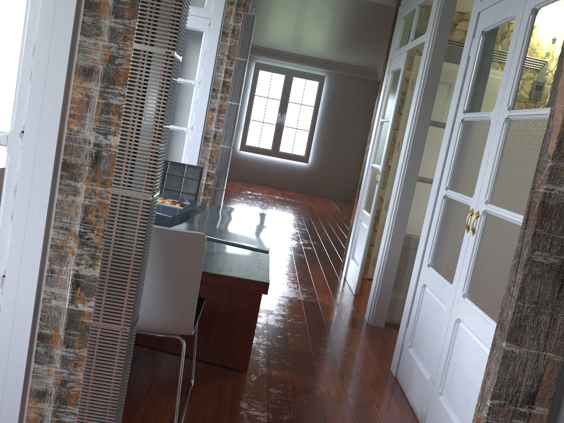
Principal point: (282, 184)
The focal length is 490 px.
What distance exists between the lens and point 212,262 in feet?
7.61

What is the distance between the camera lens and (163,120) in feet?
4.39

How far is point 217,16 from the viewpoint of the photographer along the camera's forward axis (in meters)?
4.34

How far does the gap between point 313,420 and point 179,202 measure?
6.03ft

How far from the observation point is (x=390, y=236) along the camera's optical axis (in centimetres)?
367

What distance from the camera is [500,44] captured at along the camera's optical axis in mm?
2414

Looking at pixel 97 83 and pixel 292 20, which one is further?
pixel 292 20

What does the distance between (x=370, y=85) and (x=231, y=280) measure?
9434 mm

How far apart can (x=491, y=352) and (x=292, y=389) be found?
55.8 inches

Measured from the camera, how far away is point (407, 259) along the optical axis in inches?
150

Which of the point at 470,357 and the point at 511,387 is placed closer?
the point at 511,387

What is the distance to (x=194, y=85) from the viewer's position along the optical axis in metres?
4.43

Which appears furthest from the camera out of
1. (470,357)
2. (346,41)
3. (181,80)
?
(346,41)

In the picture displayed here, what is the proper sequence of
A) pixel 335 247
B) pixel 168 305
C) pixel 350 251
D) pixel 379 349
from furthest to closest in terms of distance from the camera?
pixel 335 247
pixel 350 251
pixel 379 349
pixel 168 305

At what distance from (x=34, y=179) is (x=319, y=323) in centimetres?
262

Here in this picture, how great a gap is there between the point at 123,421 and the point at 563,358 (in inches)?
67.3

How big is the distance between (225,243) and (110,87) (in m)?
1.56

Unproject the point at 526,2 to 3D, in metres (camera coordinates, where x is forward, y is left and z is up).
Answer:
(2.20, -1.10, 0.82)

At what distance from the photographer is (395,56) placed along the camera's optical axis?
4457mm

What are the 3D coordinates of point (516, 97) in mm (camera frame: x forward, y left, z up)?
(2164, -1040, 386)

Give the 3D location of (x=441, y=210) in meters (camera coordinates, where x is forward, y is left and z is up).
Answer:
(2.76, -0.90, -0.15)

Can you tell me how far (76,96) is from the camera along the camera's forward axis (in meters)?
1.35

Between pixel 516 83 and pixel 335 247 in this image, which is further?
pixel 335 247
